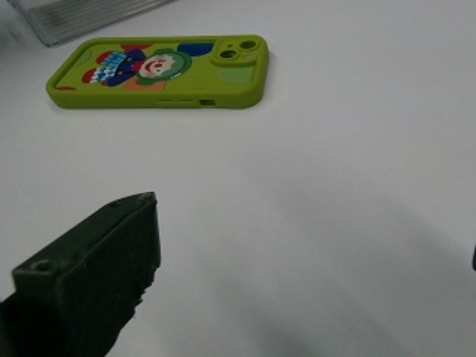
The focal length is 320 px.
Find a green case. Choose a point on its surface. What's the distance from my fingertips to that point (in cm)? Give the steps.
Where the fingertips would meet: at (309, 197), depth ≈ 11.2 cm
Green case: at (197, 70), depth ≈ 23.1 cm
Forward = object depth − fingertip depth = 23.1 − 11.2 = 11.9 cm
Right of the fingertips ≈ -7.1 cm
Down from the fingertips ≈ -8.4 cm
Straight-line distance = √(forward² + right² + down²) = √(11.9² + (-7.1)² + (-8.4)²) = 16.2 cm
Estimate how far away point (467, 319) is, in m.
0.129
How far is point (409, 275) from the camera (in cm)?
14.2
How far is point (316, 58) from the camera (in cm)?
25.2
